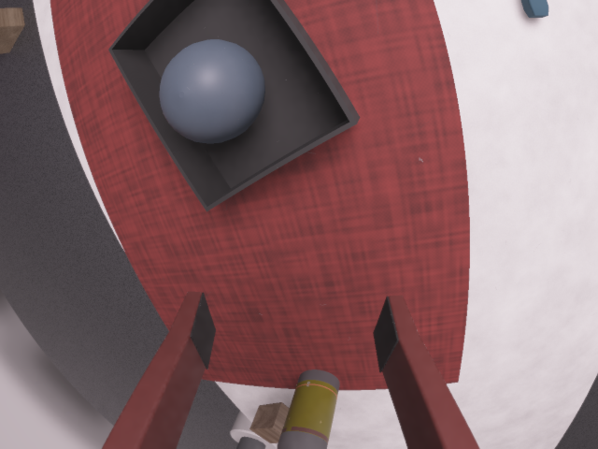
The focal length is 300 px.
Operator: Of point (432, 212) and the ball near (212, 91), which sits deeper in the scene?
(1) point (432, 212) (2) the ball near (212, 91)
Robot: 1
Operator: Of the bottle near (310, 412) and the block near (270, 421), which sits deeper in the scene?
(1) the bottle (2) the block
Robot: 2
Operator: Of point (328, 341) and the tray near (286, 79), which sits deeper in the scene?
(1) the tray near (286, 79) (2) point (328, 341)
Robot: 2
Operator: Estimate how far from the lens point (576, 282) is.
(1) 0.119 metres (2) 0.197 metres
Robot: 2
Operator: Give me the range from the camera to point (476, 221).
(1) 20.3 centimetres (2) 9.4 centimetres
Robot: 1
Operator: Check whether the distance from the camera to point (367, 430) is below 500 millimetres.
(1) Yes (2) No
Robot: 1
